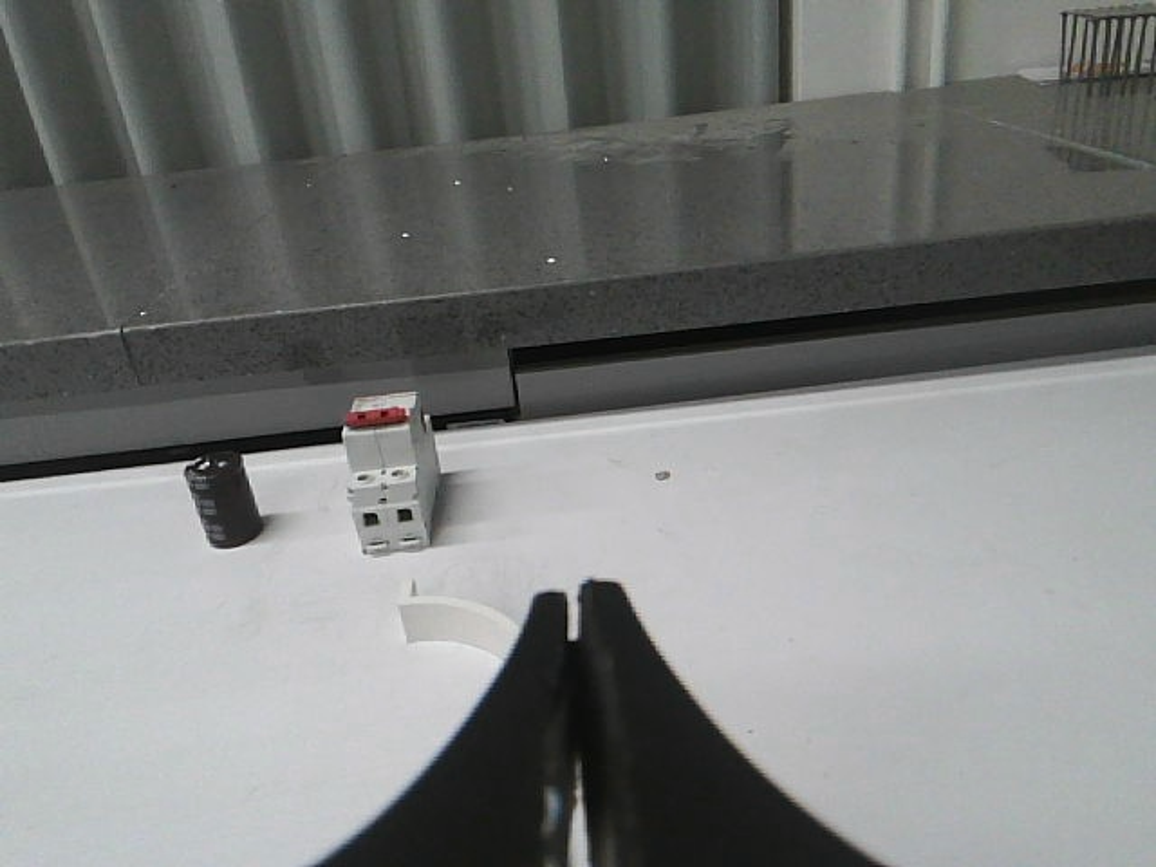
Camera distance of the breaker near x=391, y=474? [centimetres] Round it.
It's about 46 centimetres away.
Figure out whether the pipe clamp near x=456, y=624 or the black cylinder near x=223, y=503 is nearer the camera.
Going with the pipe clamp.
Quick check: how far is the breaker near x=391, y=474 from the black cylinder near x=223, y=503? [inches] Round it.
Straight line: 4 inches.
